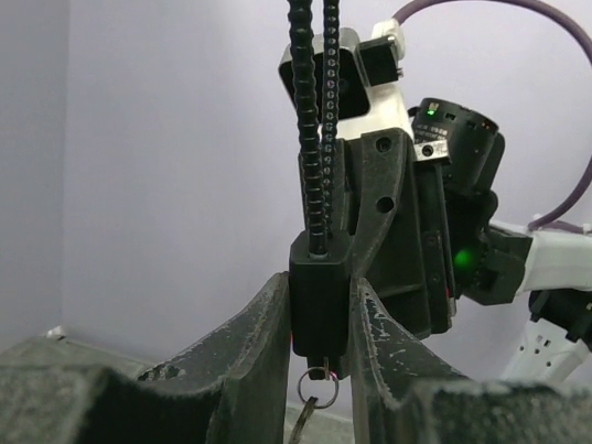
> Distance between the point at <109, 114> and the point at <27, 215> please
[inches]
8.7 in
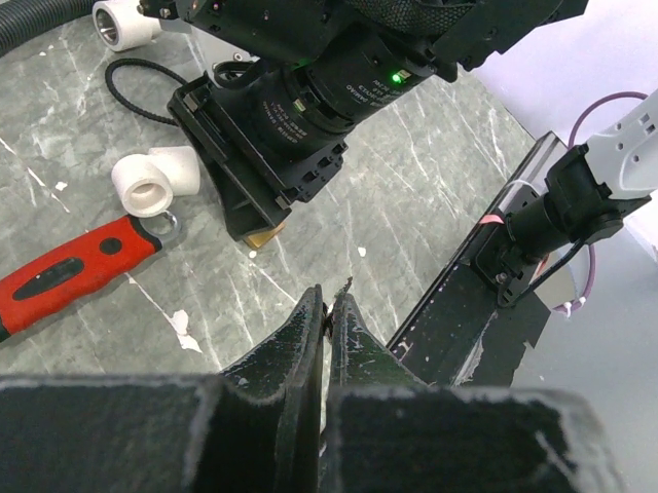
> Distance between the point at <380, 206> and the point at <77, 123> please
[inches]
10.8 in
